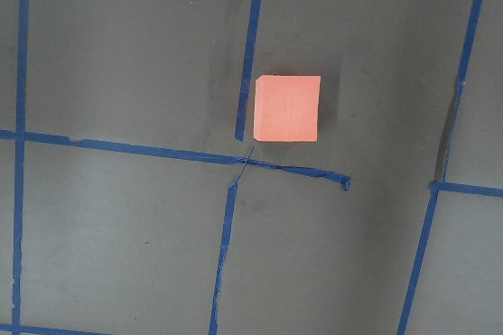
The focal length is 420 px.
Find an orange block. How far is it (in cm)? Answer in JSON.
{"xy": [286, 99], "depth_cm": 41.2}
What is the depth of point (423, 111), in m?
0.48
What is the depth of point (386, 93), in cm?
47.1
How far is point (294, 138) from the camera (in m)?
0.42
